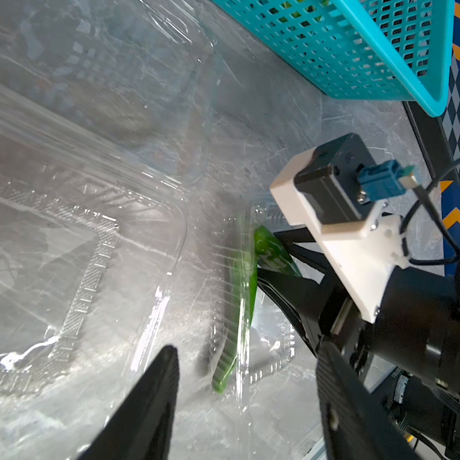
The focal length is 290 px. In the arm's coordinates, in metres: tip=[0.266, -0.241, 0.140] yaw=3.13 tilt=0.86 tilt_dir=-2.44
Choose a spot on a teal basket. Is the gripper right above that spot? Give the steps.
Teal basket: at (365, 35)
Going straight down, the gripper lands at: (125, 286)
Gap right in the picture: about 0.108 m
Gap up in the picture: about 0.149 m
Picture right, in the arm's axes = (cos(yaw), sin(yaw)) = (cos(3.13), sin(3.13)) = (-1.000, 0.012)
Picture up, in the arm's axes = (-sin(yaw), cos(yaw)) = (-0.012, -1.000)
Move = gap right * picture right + gap up * picture up = 0.108 * (-1.000, 0.012) + 0.149 * (-0.012, -1.000) = (-0.110, -0.148) m
New position = tip + move = (0.266, -0.241) + (-0.110, -0.148) = (0.156, -0.389) m
Distance to move = sqrt((-0.110)^2 + (-0.148)^2) = 0.184 m
Lined up (within 0.02 m)? 0.184 >= 0.02, so no
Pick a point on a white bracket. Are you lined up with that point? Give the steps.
White bracket: at (368, 272)
Going straight down, the gripper lands at: (125, 286)
Gap right in the picture: about 0.094 m
Gap up in the picture: about 0.013 m
Picture right, in the arm's axes = (cos(yaw), sin(yaw)) = (cos(3.13), sin(3.13)) = (-1.000, 0.012)
Picture up, in the arm's axes = (-sin(yaw), cos(yaw)) = (-0.012, -1.000)
Move = gap right * picture right + gap up * picture up = 0.094 * (-1.000, 0.012) + 0.013 * (-0.012, -1.000) = (-0.094, -0.012) m
New position = tip + move = (0.266, -0.241) + (-0.094, -0.012) = (0.172, -0.253) m
Distance to move = sqrt((-0.094)^2 + (-0.012)^2) = 0.095 m
Lined up (within 0.02 m)? 0.095 >= 0.02, so no
